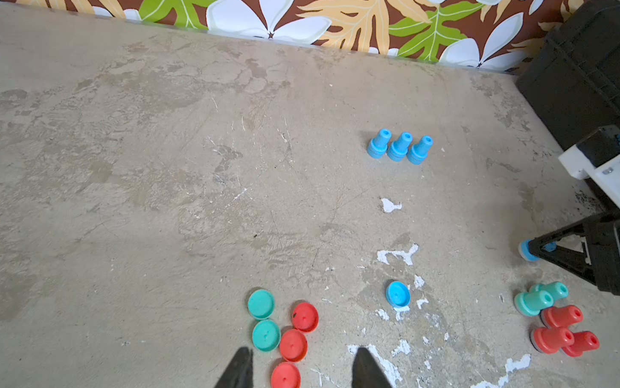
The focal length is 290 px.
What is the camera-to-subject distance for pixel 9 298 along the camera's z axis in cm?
23.4

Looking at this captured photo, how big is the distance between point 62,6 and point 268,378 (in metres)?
0.604

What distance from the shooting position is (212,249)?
298mm

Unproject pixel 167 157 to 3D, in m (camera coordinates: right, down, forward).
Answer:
(-0.171, -0.040, 0.343)

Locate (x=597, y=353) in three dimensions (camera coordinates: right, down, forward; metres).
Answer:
(0.347, 0.180, 0.348)

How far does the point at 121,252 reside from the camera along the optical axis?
275 mm

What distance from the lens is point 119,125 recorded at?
35.0cm

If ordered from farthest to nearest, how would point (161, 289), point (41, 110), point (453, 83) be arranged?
point (453, 83) → point (41, 110) → point (161, 289)

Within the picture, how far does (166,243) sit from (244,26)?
1.372 feet

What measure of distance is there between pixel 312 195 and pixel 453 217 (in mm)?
203

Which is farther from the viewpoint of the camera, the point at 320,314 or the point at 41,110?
the point at 41,110

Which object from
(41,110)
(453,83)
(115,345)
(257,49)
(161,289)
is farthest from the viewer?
(453,83)

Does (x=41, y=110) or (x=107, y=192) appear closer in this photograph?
(x=107, y=192)

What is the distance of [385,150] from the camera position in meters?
0.425

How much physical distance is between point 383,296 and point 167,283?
225 millimetres

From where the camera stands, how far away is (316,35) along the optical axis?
0.575 meters

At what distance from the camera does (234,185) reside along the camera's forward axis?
34.6cm

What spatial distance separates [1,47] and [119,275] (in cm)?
34.9

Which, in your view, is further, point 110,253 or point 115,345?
point 110,253

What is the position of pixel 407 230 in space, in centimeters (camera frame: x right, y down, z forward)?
(12.6, 4.5, 37.5)

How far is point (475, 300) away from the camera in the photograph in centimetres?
34.4

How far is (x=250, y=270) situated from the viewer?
297 millimetres

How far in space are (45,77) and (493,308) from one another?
616mm
